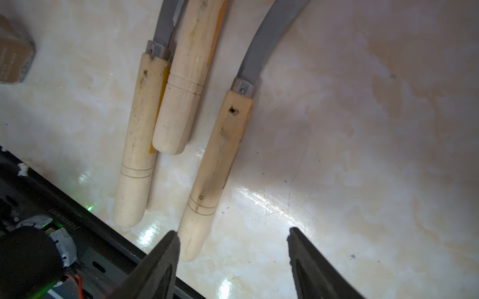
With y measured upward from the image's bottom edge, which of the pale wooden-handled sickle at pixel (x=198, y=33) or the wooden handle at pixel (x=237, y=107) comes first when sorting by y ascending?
the wooden handle
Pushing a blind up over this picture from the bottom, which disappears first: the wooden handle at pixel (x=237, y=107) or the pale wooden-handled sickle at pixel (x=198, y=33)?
the wooden handle
